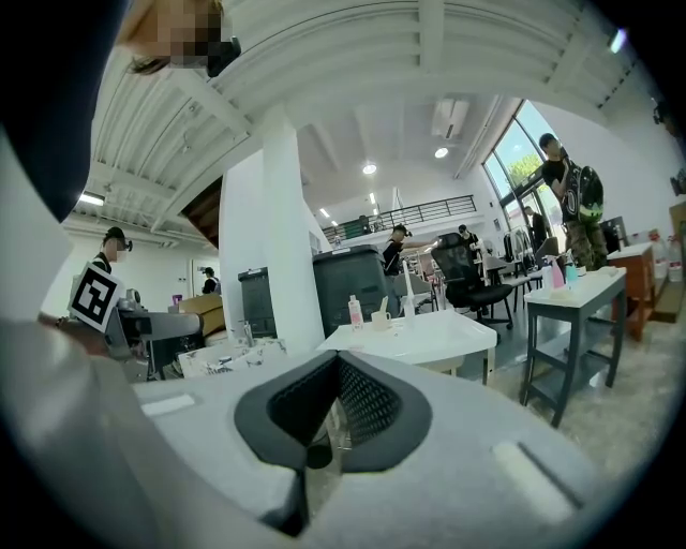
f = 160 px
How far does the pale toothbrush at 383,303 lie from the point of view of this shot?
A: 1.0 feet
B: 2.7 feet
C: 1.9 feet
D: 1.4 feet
B
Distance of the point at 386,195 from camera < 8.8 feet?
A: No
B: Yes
A
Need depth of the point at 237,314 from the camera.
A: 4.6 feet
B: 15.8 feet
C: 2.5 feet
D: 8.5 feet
A
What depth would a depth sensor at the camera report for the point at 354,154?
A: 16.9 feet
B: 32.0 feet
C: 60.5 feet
A
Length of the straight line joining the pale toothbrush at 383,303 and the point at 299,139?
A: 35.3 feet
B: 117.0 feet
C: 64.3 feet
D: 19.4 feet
D
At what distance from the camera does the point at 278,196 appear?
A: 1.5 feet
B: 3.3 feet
B
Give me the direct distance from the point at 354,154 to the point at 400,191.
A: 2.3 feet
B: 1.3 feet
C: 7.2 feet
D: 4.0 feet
C
